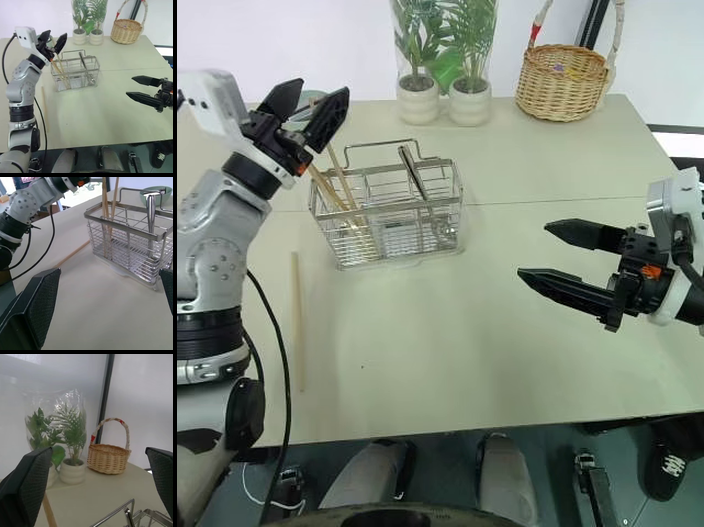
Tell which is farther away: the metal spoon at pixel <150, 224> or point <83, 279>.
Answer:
point <83, 279>
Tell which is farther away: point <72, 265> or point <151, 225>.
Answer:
point <72, 265>
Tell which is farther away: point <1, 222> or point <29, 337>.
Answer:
point <1, 222>
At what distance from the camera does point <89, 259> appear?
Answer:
43 cm
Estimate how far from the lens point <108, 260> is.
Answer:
39 cm
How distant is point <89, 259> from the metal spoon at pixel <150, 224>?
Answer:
21 cm
